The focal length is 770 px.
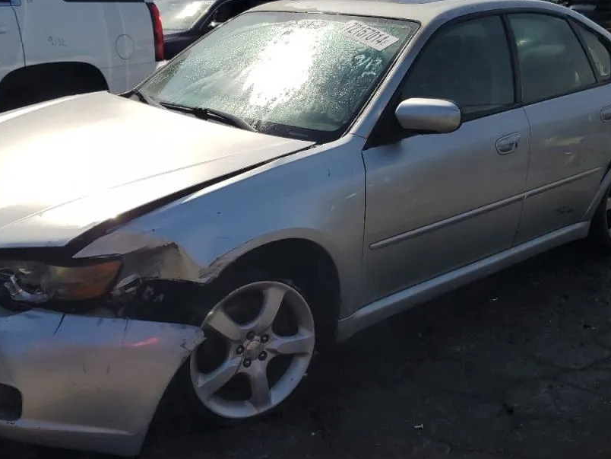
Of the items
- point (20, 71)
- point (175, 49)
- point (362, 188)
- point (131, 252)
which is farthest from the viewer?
point (175, 49)

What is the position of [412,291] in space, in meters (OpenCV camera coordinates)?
(0.46, 0.27, 3.39)

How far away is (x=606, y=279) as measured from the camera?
4538mm

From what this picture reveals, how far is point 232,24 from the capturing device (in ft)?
13.8

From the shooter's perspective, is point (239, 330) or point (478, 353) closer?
point (239, 330)

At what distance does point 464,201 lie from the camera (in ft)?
11.4

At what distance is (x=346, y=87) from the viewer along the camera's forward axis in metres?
3.26

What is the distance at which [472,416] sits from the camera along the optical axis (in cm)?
311

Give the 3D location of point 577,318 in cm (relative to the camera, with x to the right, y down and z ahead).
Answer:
(138, 45, 403)

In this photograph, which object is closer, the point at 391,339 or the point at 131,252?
the point at 131,252

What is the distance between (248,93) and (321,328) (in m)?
1.10

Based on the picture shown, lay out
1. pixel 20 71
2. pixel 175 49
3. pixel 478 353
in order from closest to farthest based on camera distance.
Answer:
pixel 478 353, pixel 20 71, pixel 175 49

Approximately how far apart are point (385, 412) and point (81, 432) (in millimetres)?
1215

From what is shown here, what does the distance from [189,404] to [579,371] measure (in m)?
1.80

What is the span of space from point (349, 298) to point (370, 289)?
0.14 m

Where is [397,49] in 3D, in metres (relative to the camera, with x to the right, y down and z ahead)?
(0.40, -0.79, 3.39)

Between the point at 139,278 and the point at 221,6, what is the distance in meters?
7.31

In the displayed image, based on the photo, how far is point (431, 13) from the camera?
11.7ft

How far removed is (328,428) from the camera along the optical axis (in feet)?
9.72

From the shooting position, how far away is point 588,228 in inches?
178

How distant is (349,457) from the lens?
2.80 meters

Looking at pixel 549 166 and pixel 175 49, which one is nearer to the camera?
pixel 549 166

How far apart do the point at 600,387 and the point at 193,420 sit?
5.77 feet
